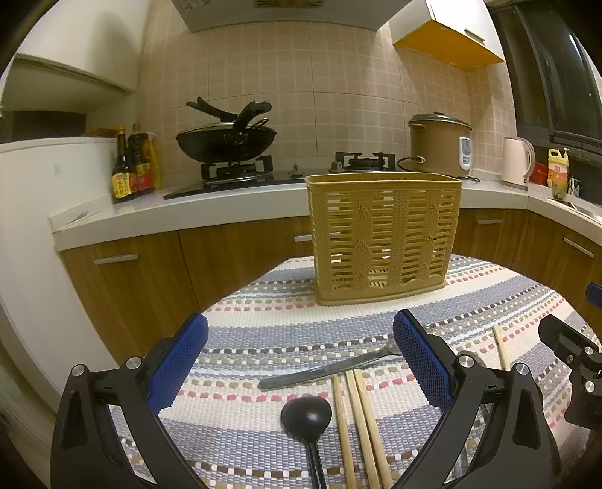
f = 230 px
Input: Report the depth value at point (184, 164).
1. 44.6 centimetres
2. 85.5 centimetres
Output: 2. 85.5 centimetres
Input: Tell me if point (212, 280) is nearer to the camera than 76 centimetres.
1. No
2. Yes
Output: 2. Yes
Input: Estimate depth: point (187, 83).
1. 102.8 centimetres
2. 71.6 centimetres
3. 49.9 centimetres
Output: 2. 71.6 centimetres
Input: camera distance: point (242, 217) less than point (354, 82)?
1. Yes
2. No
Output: 1. Yes
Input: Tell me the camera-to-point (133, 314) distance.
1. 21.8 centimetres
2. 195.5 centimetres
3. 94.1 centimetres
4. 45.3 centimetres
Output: 4. 45.3 centimetres
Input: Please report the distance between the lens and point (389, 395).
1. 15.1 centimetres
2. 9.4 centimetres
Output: 1. 15.1 centimetres
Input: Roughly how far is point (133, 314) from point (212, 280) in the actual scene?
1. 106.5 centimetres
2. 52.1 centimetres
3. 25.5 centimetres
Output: 3. 25.5 centimetres
